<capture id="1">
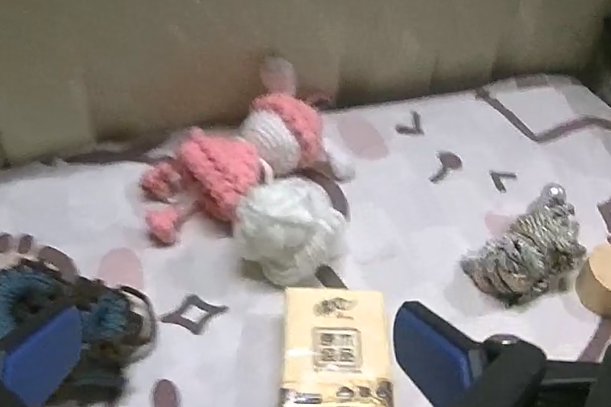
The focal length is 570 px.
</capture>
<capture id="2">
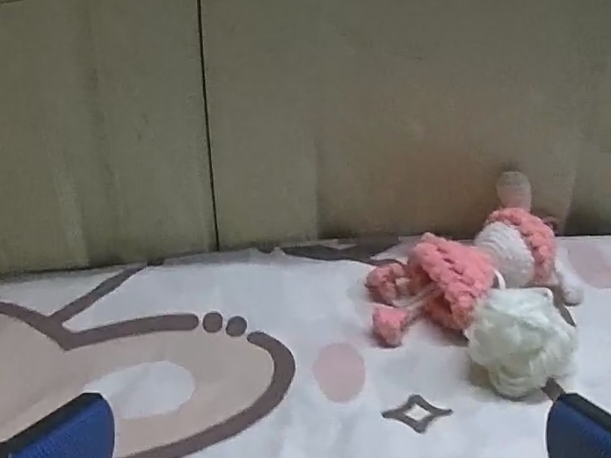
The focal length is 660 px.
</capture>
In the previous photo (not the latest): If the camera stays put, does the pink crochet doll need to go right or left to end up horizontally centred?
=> Right.
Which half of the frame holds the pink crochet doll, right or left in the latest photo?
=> Right.
